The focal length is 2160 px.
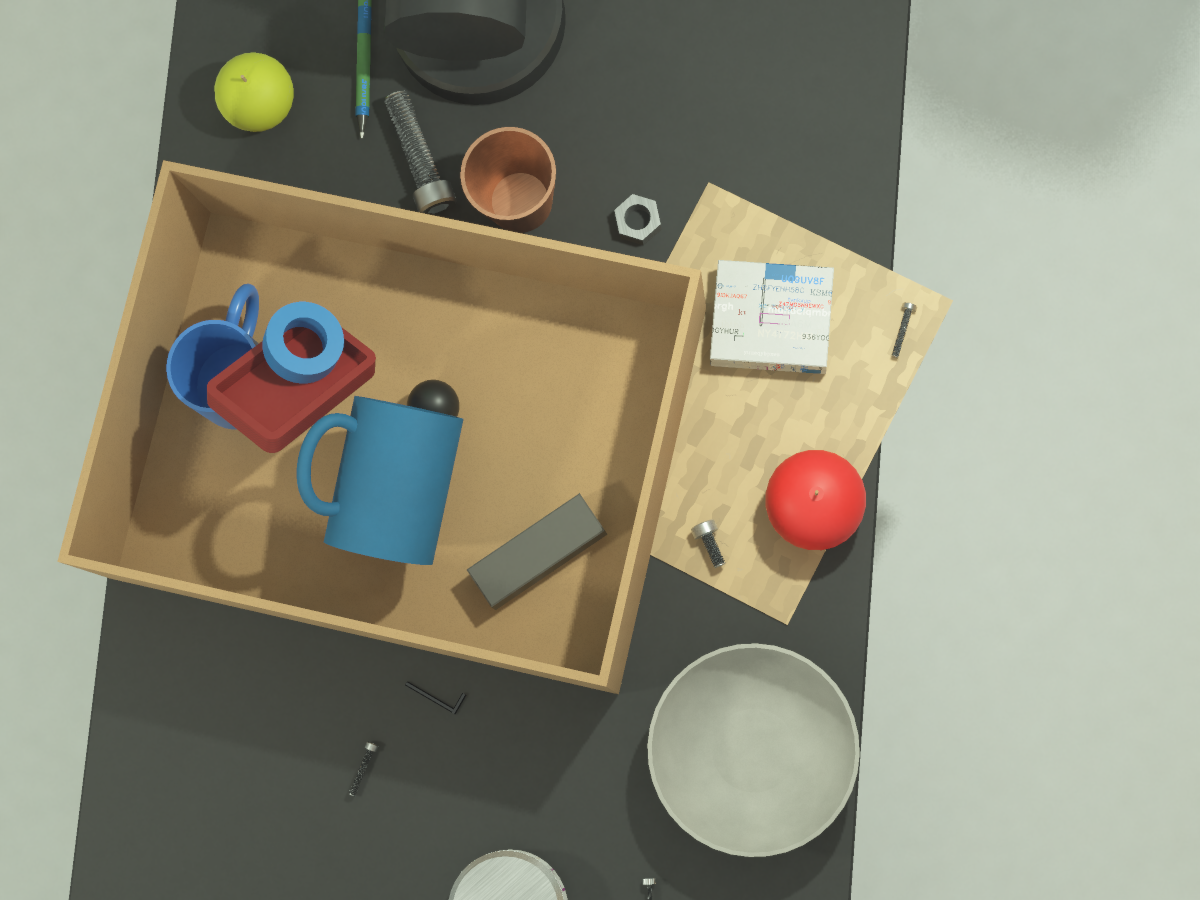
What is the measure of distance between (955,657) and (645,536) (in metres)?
0.750

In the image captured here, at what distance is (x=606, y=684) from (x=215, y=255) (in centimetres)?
47.6

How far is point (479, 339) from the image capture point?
5.424 feet

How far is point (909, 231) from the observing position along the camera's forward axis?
7.455ft

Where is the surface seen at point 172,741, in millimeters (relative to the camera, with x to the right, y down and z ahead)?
(-322, 219, 1629)

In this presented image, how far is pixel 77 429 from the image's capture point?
231.1cm

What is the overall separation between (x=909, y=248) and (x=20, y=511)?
98.1 centimetres

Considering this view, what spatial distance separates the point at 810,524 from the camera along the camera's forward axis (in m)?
1.552

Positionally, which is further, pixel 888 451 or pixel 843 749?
pixel 888 451

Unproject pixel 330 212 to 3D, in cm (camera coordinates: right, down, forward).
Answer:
(-19.8, -17.4, 158.7)

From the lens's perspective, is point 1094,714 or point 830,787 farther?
point 1094,714

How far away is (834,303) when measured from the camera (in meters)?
1.639

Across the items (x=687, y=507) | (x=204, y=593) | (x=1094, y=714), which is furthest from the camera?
(x=1094, y=714)

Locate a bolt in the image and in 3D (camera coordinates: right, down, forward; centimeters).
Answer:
(903,327), at (22.8, -9.2, 162.3)

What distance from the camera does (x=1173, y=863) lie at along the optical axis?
2152 mm

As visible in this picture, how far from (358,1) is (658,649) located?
1.837 ft

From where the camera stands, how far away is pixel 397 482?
153.1 cm

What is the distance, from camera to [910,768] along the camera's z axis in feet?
7.173
